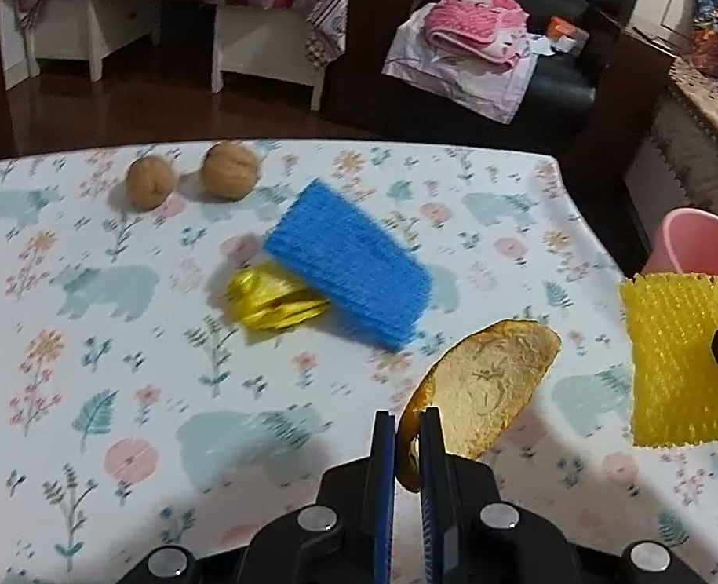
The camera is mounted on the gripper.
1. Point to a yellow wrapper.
x=271, y=302
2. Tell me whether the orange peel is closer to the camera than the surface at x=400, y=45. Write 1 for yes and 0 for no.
1
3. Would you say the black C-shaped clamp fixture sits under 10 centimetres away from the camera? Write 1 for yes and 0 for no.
Black C-shaped clamp fixture not visible.
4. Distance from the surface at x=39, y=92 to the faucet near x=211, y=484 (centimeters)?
Not visible.
